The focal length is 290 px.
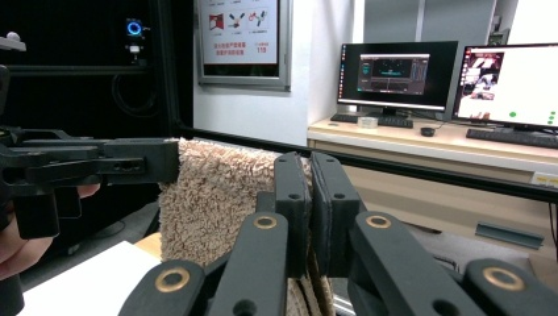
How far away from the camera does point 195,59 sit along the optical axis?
1.735 meters

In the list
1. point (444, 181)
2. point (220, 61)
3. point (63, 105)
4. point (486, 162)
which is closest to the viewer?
point (444, 181)

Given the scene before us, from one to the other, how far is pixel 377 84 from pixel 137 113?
1361mm

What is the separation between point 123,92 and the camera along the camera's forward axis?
1473mm

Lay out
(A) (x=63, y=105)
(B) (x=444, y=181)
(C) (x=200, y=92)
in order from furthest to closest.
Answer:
(C) (x=200, y=92) → (A) (x=63, y=105) → (B) (x=444, y=181)

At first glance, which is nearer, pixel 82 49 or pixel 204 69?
pixel 82 49

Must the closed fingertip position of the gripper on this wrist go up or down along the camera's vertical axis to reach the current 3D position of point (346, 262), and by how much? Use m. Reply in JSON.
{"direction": "down", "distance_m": 0.023}

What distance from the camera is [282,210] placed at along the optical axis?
79mm

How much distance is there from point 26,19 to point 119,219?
117.8 cm

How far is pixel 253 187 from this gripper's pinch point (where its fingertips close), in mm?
59

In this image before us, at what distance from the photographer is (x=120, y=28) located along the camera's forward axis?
1.411 m

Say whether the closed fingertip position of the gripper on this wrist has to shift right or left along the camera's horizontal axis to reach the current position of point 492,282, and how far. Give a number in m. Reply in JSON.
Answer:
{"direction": "right", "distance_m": 0.031}

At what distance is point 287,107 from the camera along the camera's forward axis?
1.515m

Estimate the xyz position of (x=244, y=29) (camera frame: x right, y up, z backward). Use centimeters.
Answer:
(-18.2, 68.0, -151.5)

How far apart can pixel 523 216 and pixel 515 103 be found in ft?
1.747

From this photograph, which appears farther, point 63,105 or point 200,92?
point 200,92

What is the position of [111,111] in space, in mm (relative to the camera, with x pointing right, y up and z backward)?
(-850, 236, -1445)

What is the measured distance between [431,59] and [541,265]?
1.194 metres

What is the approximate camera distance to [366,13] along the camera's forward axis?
1.818 m

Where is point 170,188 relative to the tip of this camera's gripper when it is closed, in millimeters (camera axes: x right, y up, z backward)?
(-77, -13, -69)

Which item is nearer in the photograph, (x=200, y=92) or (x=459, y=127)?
(x=459, y=127)

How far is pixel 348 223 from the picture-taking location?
3.11 inches

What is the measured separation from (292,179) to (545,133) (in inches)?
67.68

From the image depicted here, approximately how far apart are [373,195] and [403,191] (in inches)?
5.89

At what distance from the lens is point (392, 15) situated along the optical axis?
1.741 meters

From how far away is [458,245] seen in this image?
1.753m

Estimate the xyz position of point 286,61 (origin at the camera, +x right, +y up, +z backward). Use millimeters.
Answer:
(39, 486, -1442)
